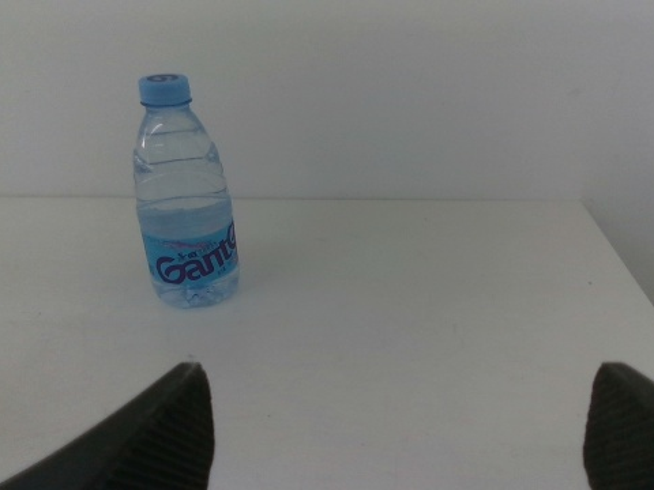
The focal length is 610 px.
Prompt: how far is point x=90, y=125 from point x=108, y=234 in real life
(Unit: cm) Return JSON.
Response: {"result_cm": 12.1}

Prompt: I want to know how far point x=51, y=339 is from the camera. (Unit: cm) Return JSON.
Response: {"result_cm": 43.7}

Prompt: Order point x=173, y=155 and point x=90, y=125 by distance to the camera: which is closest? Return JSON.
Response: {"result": "point x=173, y=155"}

